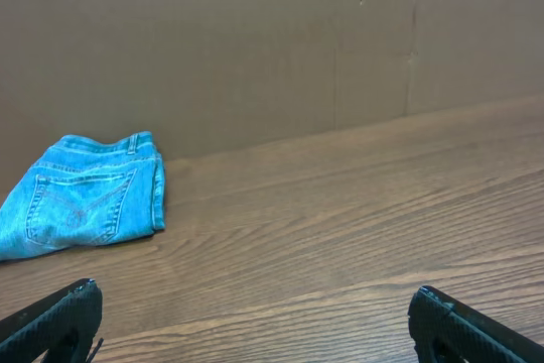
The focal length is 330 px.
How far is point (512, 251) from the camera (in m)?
0.315
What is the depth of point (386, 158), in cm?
50.9
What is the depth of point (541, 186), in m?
0.394
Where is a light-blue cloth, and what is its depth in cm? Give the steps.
Pixel: (86, 198)
Opposite edges: (3, 204), (164, 177)
Size in the image = sqrt((164 - 3)^2 + (204 - 177)^2) = 163 px
Real size ≈ 21.8 cm
Distance from the camera = focal length * real size / size in the image = 330 * 21.8 / 163 = 44.1 cm
